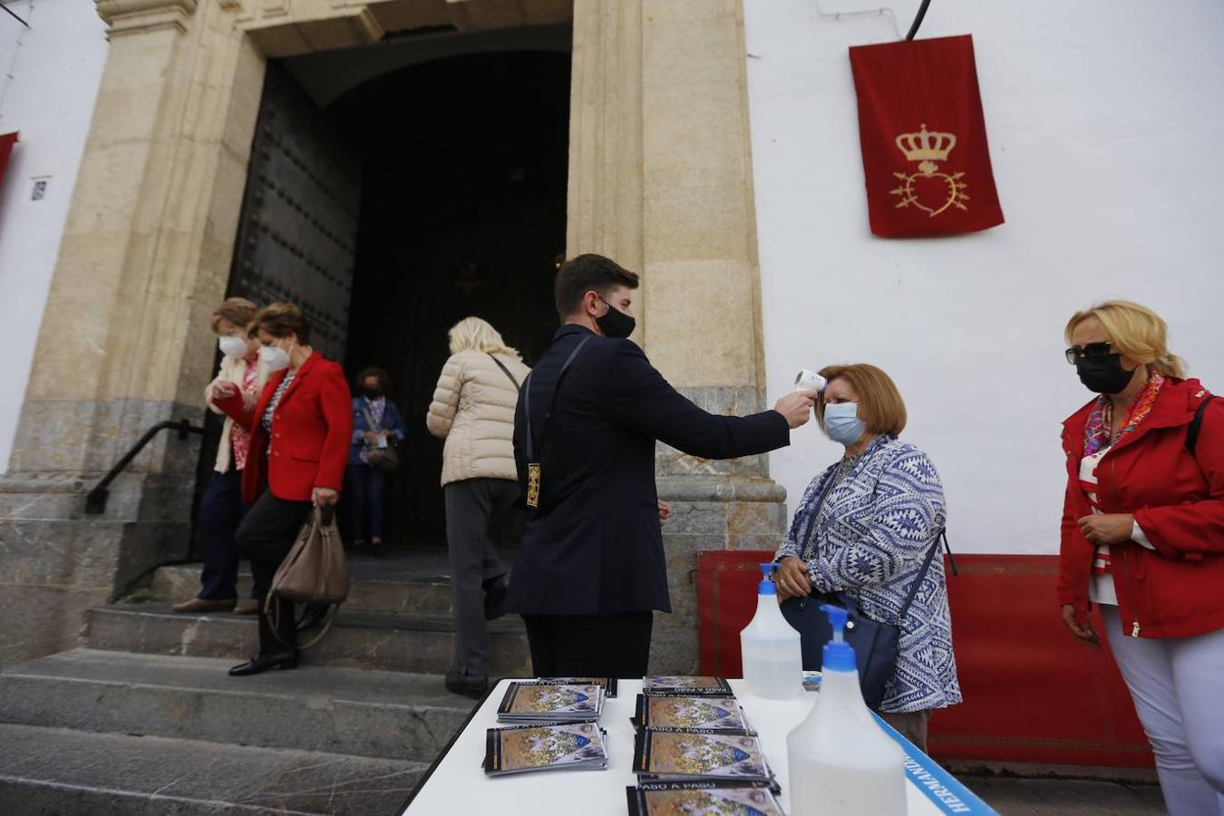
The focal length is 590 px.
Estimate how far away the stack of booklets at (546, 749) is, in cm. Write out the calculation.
Edges: (485, 752), (605, 744)
True span ≈ 21.0 cm
Span in pixels = √((605 − 485)² + (752 − 744)²) = 120 px
Depth = focal length × true span / span in pixels = 590 × 21.0 / 120 = 103.2 cm
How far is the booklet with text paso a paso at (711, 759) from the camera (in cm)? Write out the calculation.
Edges: (634, 752), (766, 760)
True span ≈ 22.1 cm
Span in pixels = √((766 − 634)² + (760 − 752)²) = 132 px
Depth = focal length × true span / span in pixels = 590 × 22.1 / 132 = 98.8 cm
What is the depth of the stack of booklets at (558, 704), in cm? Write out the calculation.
Edges: (501, 701), (604, 701)
True span ≈ 21.4 cm
Span in pixels = 604 − 501 = 103 px
Depth = focal length × true span / span in pixels = 590 × 21.4 / 103 = 122.6 cm
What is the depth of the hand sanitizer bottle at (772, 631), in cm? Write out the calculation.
Edges: (765, 563), (774, 699)
True span ≈ 31.3 cm
Span in pixels = √((774 − 765)² + (699 − 563)²) = 136 px
Depth = focal length × true span / span in pixels = 590 × 31.3 / 136 = 135.8 cm
